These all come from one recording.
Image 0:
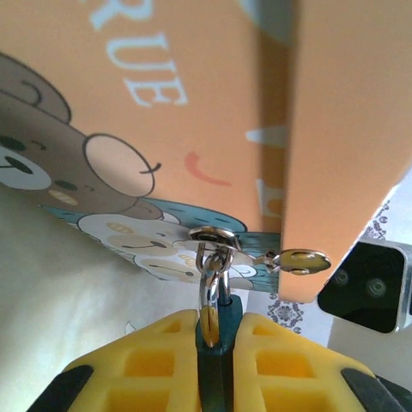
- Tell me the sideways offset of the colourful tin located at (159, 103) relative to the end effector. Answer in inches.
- Left: 0.3 inches
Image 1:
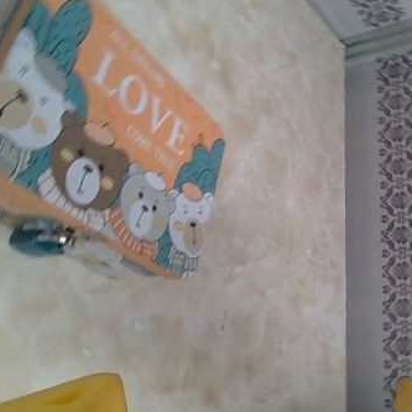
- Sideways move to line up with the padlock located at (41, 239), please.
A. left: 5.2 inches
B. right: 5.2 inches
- A.
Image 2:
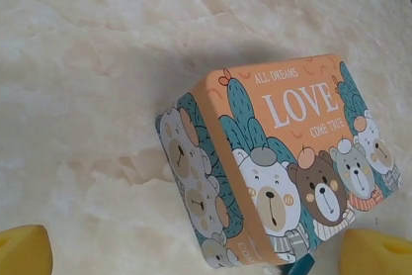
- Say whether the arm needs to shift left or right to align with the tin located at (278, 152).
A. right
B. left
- A.
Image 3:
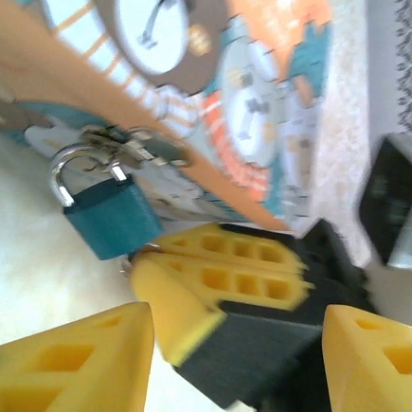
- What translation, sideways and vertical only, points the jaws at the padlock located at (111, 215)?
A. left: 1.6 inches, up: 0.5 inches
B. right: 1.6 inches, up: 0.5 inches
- A.
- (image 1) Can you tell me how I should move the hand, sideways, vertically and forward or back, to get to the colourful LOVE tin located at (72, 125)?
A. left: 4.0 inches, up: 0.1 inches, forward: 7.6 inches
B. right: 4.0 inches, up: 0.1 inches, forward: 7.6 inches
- A.
